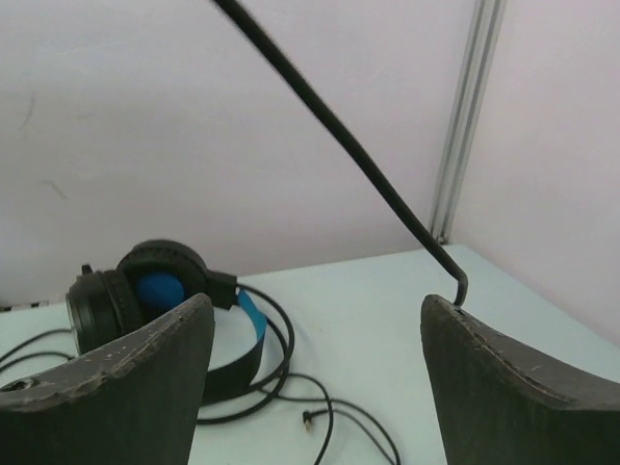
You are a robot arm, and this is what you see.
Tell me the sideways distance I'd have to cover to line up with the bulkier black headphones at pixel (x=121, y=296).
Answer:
The left/right gap between the gripper fingers and the bulkier black headphones at pixel (x=121, y=296) measures 6.9 inches left.
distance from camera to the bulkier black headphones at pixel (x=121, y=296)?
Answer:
The depth of the bulkier black headphones at pixel (x=121, y=296) is 15.9 inches.
